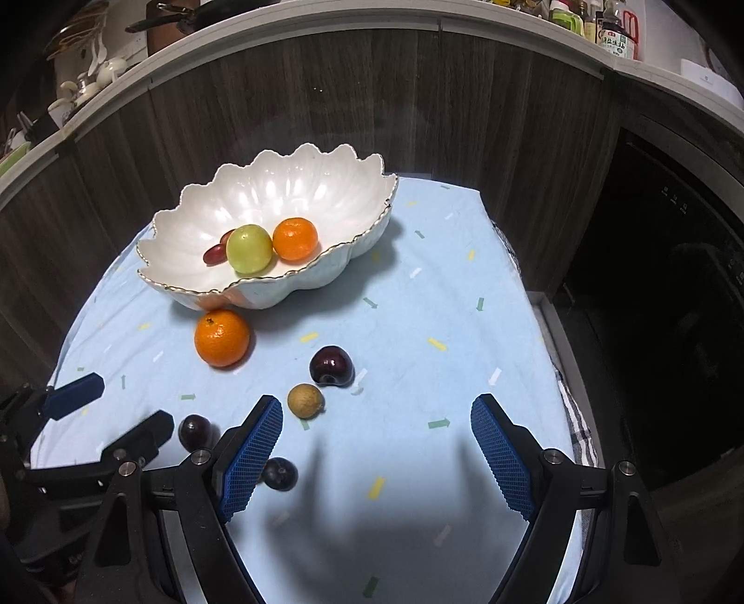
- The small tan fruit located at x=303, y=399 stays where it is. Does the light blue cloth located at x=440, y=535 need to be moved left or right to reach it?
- left
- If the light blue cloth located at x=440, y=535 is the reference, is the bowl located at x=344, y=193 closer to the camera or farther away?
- farther
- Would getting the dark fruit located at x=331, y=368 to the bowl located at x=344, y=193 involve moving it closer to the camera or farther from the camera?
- farther
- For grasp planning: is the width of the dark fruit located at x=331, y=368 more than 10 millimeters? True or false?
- true
